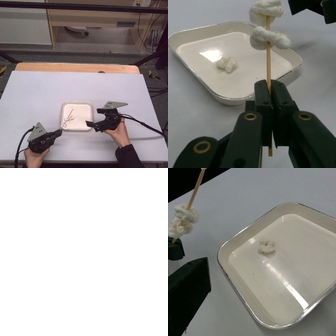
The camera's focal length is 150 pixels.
How much farther the shallow white tray at <322, 237> is than the surface at <295, 283> from the camera: 27mm.
The estimated depth of the surface at <308, 185> from the camera is 288mm.
Depth-wise, of the surface at <187, 229> and the surface at <327, 327>, the nearer is the surface at <327, 327>.
Going straight from the shallow white tray at <322, 237> to the surface at <280, 308> covers 108mm.
Given the surface at <280, 308> and the surface at <198, 277>, the farther one from the lens is the surface at <280, 308>.
The surface at <198, 277> and the surface at <308, 185> sit about 287mm from each other.
Seen from the camera, the surface at <320, 325> lies at a depth of 134mm.
